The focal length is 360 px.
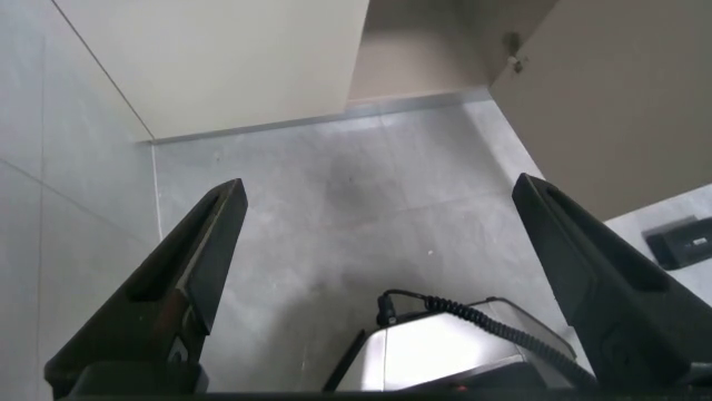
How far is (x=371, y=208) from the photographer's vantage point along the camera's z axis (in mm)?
842

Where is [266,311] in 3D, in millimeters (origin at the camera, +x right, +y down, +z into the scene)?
(-179, 215, 735)

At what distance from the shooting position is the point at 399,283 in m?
0.81

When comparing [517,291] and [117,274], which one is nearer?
[117,274]

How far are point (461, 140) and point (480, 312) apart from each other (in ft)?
1.67

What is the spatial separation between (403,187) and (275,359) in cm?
46.8

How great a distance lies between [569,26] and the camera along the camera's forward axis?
0.66m

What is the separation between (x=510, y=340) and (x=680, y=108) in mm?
426

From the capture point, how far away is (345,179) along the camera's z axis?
84.2cm

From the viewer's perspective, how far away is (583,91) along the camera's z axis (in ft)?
2.18

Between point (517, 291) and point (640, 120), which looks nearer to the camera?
point (640, 120)

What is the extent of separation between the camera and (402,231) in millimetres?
844

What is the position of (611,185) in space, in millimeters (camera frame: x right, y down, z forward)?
(469, -36, 660)

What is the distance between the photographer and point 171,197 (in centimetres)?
73.8

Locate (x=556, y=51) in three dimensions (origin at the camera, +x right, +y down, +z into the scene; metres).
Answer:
(0.389, -0.296, 0.697)

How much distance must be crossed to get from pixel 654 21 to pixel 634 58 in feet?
0.17

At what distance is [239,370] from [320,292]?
8.41 inches

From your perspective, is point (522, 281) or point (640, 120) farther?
point (522, 281)

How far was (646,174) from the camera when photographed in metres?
0.60

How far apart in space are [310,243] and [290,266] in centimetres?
6.5

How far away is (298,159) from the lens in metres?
0.82
